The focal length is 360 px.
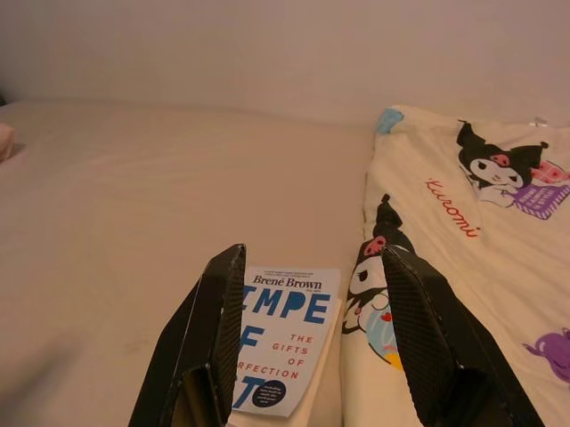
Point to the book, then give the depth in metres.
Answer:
(280, 338), 0.401 metres

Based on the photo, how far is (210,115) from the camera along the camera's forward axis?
3.047 feet

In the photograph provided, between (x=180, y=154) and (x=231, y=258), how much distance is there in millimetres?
741

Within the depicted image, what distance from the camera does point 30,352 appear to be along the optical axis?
1.391 feet

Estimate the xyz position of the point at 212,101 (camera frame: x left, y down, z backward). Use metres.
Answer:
(0.194, -0.291, -0.962)

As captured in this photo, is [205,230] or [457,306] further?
[205,230]

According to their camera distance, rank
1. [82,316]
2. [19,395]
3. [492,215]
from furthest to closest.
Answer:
[492,215]
[82,316]
[19,395]

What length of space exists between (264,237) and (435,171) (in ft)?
1.145

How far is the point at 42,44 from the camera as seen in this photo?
96.4 cm

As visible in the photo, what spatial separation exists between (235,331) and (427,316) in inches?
1.77

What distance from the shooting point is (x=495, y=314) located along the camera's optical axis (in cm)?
46.3

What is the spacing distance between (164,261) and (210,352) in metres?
0.489

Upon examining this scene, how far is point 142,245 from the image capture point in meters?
0.554

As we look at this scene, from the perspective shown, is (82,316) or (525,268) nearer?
(82,316)

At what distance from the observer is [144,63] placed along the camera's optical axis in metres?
0.935

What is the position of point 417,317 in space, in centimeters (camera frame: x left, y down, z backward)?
(-3.1, 2.5, -8.3)

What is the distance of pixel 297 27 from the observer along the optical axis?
0.804 metres

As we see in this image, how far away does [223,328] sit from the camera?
2.99 inches
